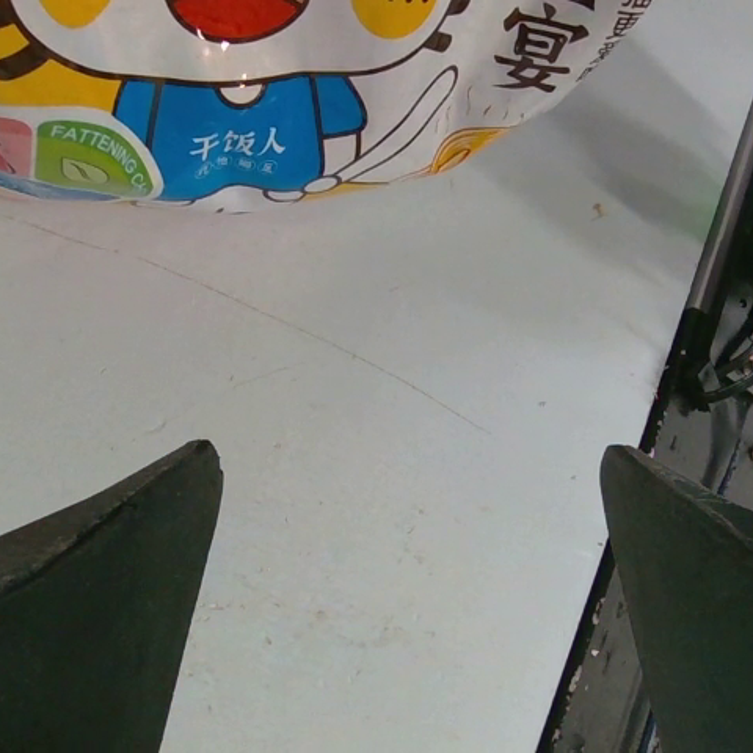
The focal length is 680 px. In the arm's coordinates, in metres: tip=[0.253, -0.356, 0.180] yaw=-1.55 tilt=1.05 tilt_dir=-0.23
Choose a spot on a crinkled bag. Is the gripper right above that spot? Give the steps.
Crinkled bag: pixel (236, 105)
Spot straight below the gripper: (257, 457)
Error right in the picture: about -0.034 m
Error up in the picture: about 0.092 m
Picture right, in the arm's axes = (cos(yaw), sin(yaw)) = (cos(-1.55), sin(-1.55)) = (0.021, -1.000)
Picture up, in the arm's axes = (-sin(yaw), cos(yaw)) = (1.000, 0.021)
Move = error right * picture right + error up * picture up = -0.034 * (0.021, -1.000) + 0.092 * (1.000, 0.021) = (0.091, 0.036) m
Target = tip + move = (0.253, -0.356) + (0.091, 0.036) = (0.344, -0.320) m
Distance to move = sqrt(0.091^2 + 0.036^2) = 0.098 m
Lined up (within 0.02 m)? 0.098 >= 0.02, so no
